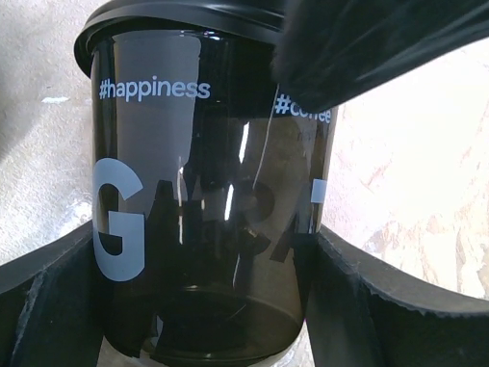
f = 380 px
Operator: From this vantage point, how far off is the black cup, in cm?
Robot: 9.0 cm
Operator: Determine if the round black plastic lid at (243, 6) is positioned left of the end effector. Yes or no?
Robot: No
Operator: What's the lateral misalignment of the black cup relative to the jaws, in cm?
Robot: Right 0.4 cm
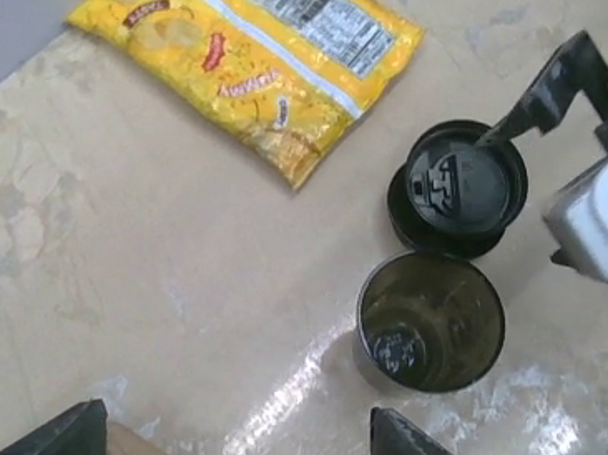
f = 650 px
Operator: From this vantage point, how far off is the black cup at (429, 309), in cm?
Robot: 45.5 cm
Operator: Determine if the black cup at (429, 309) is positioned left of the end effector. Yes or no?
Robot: No
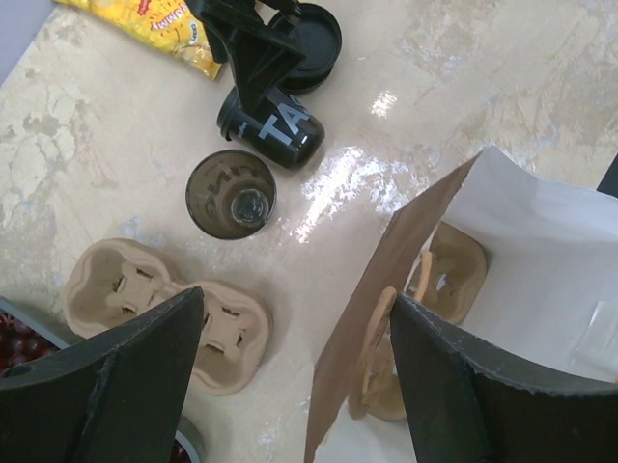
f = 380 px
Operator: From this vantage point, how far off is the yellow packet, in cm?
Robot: 45.1 cm
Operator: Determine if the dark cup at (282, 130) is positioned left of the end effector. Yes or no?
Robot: Yes
